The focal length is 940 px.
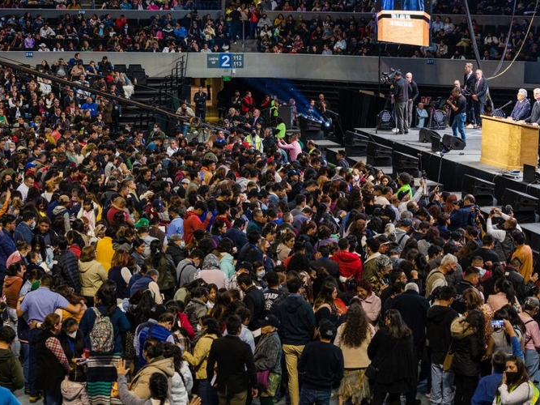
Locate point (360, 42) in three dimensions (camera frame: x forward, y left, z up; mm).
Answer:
(30801, -2975, 5247)

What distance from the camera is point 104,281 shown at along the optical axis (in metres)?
9.84

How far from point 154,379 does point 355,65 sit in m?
24.7

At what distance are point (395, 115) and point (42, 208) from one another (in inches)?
492

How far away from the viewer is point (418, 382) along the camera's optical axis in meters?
9.71

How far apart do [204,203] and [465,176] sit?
24.3 ft

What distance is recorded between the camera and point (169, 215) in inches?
473

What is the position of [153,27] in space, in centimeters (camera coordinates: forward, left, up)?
(3034, 375, 564)

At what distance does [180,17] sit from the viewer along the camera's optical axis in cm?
3170

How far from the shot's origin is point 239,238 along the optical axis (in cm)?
1093

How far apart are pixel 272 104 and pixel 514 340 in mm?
17218

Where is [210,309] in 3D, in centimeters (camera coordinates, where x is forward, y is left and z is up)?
(872, 55, -99)

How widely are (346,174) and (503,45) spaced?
15987mm

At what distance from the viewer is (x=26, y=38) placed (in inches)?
1137

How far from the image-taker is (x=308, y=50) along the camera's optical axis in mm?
31338

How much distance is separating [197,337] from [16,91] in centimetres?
1617

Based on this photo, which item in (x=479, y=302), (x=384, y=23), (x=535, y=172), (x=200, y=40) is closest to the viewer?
(x=479, y=302)

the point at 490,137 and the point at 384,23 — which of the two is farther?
the point at 384,23

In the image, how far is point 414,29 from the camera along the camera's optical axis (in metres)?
22.1

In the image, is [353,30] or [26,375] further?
[353,30]

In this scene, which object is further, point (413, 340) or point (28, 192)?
point (28, 192)

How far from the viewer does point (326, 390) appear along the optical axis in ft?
27.1

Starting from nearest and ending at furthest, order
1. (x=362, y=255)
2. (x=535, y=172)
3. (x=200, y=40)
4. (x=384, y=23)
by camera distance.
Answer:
(x=362, y=255)
(x=535, y=172)
(x=384, y=23)
(x=200, y=40)
